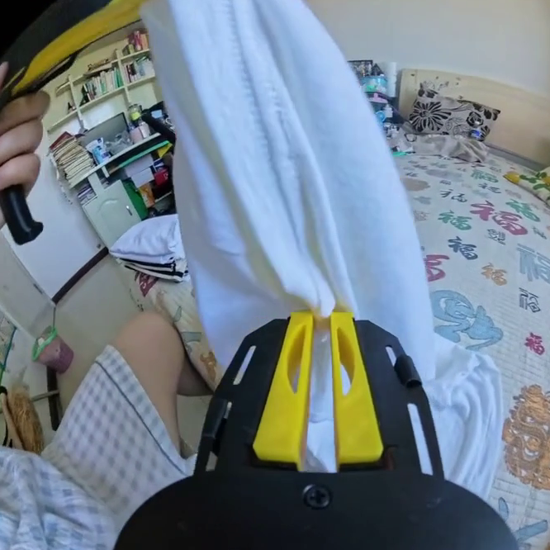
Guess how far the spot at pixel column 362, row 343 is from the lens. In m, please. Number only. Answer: 0.086
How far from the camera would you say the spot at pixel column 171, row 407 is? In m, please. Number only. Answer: 0.349
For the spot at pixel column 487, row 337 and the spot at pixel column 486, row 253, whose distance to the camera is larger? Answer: spot at pixel column 486, row 253
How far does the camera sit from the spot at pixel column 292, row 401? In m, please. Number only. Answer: 0.067
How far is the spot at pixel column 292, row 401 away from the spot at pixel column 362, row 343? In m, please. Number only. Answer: 0.038
